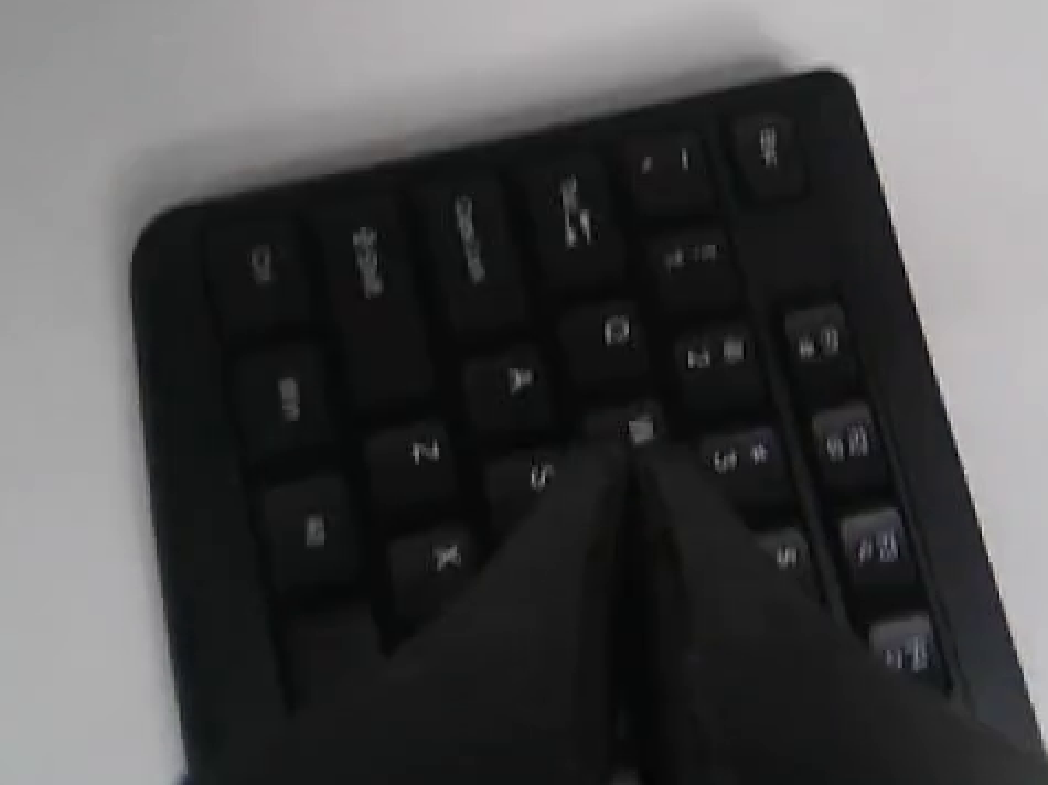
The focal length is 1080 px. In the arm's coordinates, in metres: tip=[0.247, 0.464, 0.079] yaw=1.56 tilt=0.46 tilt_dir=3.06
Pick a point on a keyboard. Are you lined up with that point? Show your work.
Keyboard: at (380, 347)
Spot straight below the gripper: (596, 493)
Error right in the picture ≈ -0.039 m
Error up in the picture ≈ 0.027 m
Picture right, in the arm's axes = (cos(yaw), sin(yaw)) = (cos(1.56), sin(1.56)) = (0.011, 1.000)
Picture up, in the arm's axes = (-sin(yaw), cos(yaw)) = (-1.000, 0.011)
Move = error right * picture right + error up * picture up = -0.039 * (0.011, 1.000) + 0.027 * (-1.000, 0.011) = (-0.027, -0.039) m
New position = tip + move = (0.247, 0.464) + (-0.027, -0.039) = (0.220, 0.425) m
Length of the move = sqrt((-0.027)^2 + (-0.039)^2) = 0.047 m
Lined up (within 0.02 m)? 0.047 >= 0.02, so no
